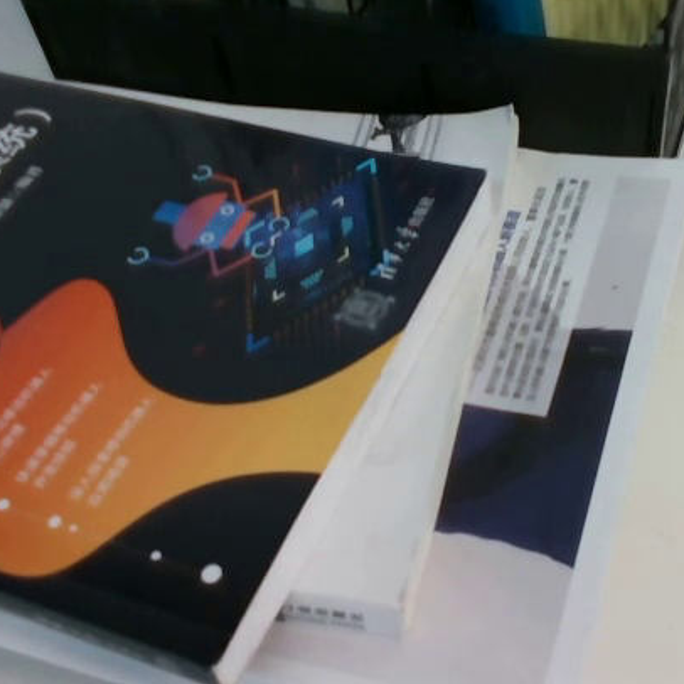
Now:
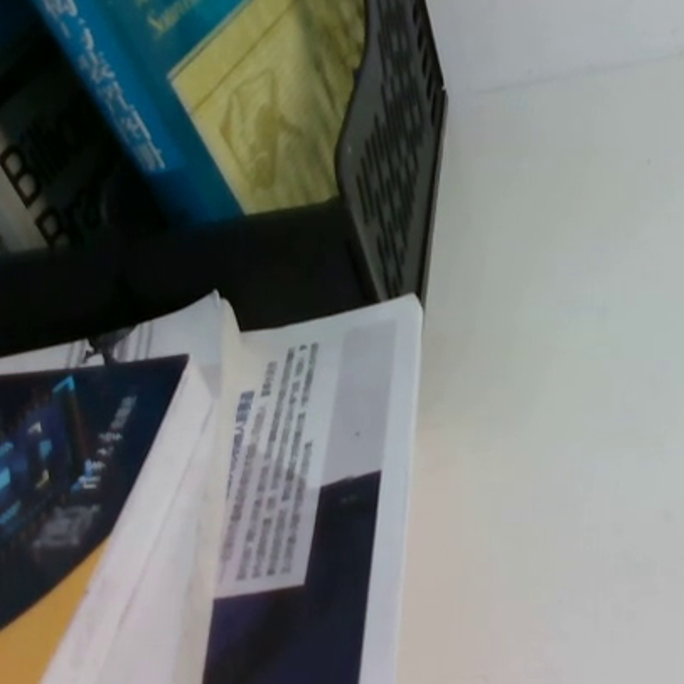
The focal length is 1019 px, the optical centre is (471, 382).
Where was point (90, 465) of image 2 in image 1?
[387, 255]
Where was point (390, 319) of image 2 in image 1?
[665, 178]
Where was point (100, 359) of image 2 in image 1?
[388, 140]
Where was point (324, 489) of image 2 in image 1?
[575, 332]
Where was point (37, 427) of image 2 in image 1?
[340, 201]
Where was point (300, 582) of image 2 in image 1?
[543, 413]
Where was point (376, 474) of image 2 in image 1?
[627, 333]
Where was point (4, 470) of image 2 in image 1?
[308, 235]
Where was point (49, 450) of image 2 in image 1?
[350, 229]
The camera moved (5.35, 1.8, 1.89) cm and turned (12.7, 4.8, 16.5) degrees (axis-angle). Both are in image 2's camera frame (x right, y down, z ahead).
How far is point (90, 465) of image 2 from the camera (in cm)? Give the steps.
Same point in image 1: (387, 255)
Lens distortion: small
Without the rotation = (387, 255) rotated by (-12.7, -4.8, -16.5) degrees = (301, 521)
Shift in x = 301 - 90 = 211 px
Pixels from centre = 301 - 471 = -170 px
Depth = (focal length × move right - pixels from centre × move ahead) / shift = (1019 × 5.35 - (-170) × 1.89) / 211 = (5451.65 - (-321.3)) / 211 = 5772.95 / 211 = 27.4 cm
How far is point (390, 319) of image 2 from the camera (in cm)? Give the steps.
Same point in image 1: (665, 178)
Lens distortion: small
Without the rotation = (665, 178) rotated by (-12.7, -4.8, -16.5) degrees = (543, 372)
Shift in x = 543 - 390 = 153 px
Pixels from centre = 543 - 471 = 72 px
Depth = (focal length × move right - pixels from centre × move ahead) / shift = (1019 × 5.35 - 72 × 1.89) / 153 = (5451.65 - 136.08) / 153 = 5315.57 / 153 = 34.7 cm
